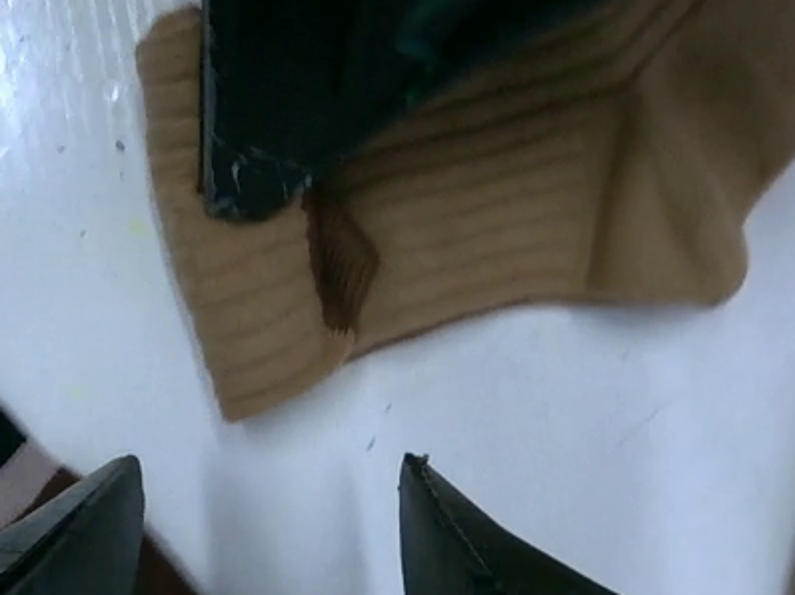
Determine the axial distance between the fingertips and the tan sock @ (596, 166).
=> 7.7 centimetres ahead.
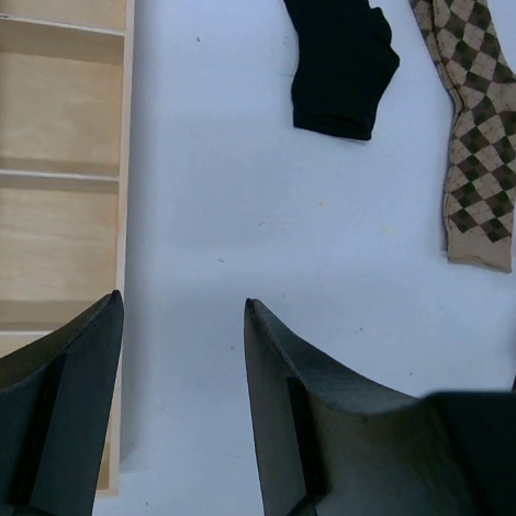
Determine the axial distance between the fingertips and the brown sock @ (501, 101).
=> 30.6 centimetres ahead.
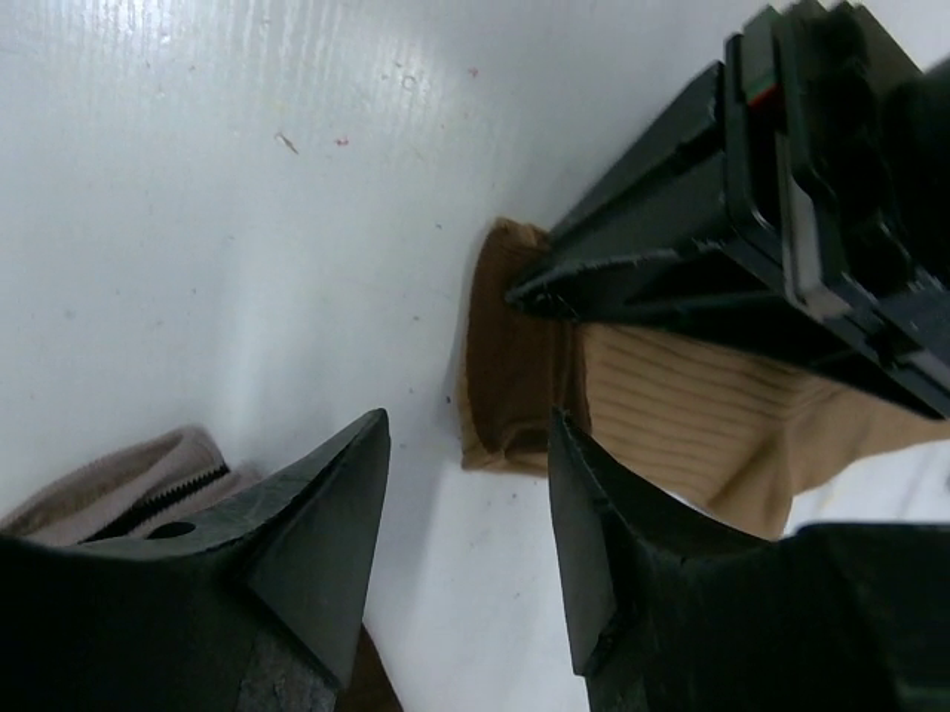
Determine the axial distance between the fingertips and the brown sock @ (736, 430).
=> 4.6 centimetres ahead.
